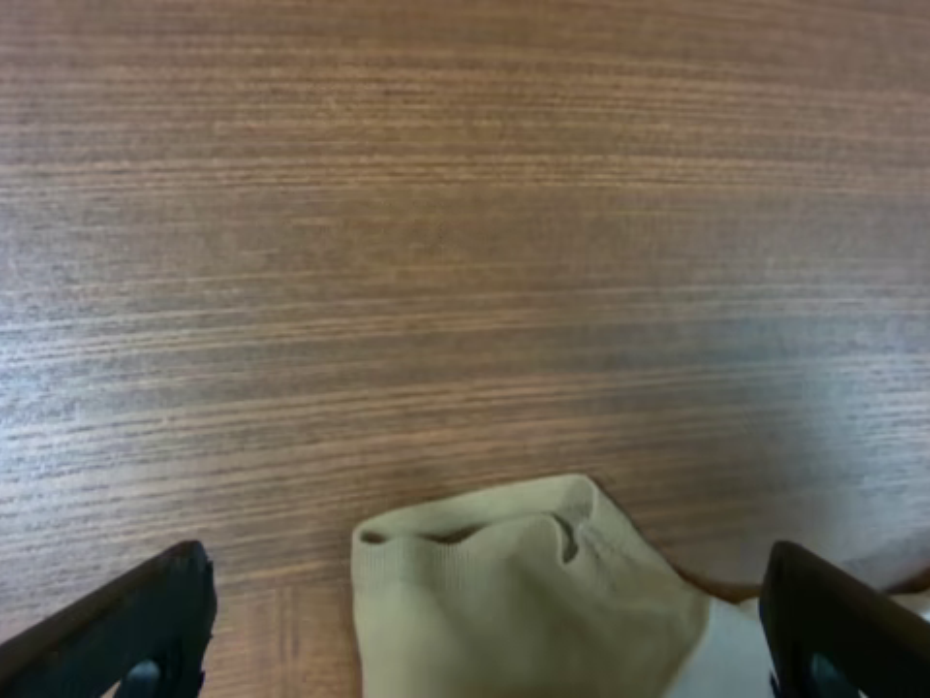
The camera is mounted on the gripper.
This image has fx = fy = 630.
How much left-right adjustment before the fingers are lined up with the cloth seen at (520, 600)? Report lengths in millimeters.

right by 8 millimeters

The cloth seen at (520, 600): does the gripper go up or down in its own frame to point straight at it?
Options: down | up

down

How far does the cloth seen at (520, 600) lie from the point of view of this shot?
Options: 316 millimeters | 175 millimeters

175 millimeters

